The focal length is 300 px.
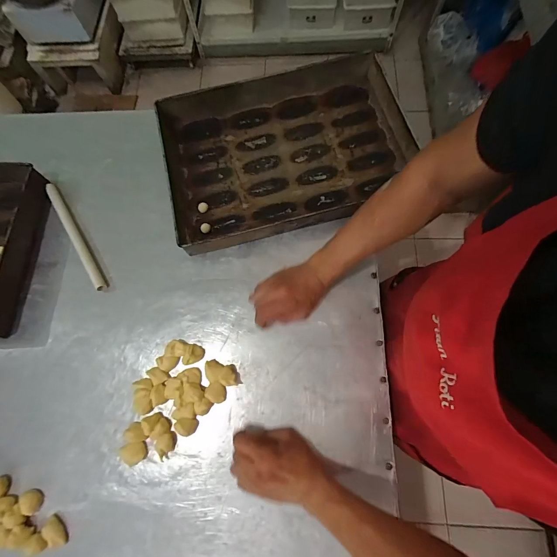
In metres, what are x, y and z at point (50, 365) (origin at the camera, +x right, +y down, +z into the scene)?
(-0.417, 0.159, 0.551)

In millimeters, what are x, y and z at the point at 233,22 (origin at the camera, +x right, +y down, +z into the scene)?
(-250, -1430, 1682)

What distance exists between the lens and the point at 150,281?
585 mm

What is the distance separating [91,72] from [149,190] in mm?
1628

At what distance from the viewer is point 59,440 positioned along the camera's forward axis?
520mm

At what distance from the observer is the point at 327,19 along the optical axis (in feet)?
5.49

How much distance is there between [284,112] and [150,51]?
1.56 m

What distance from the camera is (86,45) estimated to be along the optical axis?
5.200 feet

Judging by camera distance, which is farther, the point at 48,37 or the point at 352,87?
the point at 48,37

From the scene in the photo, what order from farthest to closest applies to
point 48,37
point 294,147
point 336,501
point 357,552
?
point 48,37
point 294,147
point 336,501
point 357,552

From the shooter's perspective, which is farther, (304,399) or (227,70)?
(227,70)

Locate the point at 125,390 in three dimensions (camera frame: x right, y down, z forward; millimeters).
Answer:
(-276, 202, 541)

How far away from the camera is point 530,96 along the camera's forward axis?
0.29 meters

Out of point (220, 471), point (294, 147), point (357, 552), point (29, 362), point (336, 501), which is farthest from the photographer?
point (294, 147)

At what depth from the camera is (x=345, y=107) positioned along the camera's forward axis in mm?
693

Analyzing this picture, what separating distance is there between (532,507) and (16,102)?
8.105ft

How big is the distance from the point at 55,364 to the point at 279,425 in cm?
42.4

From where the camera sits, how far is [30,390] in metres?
0.54

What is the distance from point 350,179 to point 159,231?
41.7 cm

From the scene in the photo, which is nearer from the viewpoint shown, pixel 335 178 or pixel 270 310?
pixel 270 310

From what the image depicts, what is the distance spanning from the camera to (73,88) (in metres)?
1.78

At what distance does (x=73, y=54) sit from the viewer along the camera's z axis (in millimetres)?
1608

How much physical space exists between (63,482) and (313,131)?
82.8 cm
